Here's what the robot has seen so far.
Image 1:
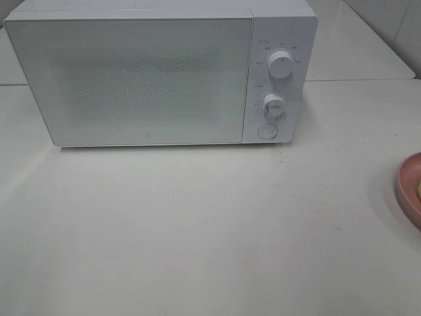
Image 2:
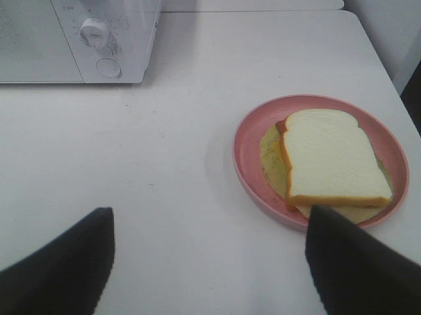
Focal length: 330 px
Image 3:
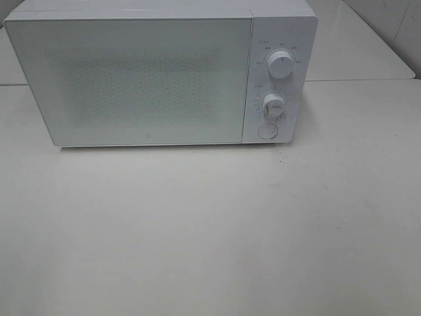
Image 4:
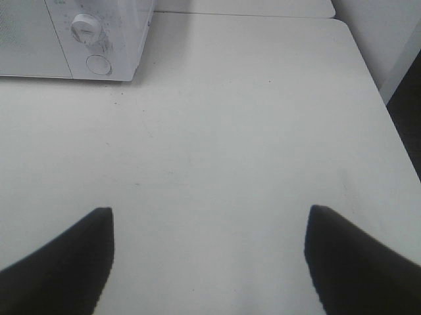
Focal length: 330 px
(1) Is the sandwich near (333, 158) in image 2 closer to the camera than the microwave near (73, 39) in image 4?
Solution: Yes
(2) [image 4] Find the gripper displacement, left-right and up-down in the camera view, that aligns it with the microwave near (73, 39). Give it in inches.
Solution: 7.2 left; 1.8 up
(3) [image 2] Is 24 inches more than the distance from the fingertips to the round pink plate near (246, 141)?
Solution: Yes
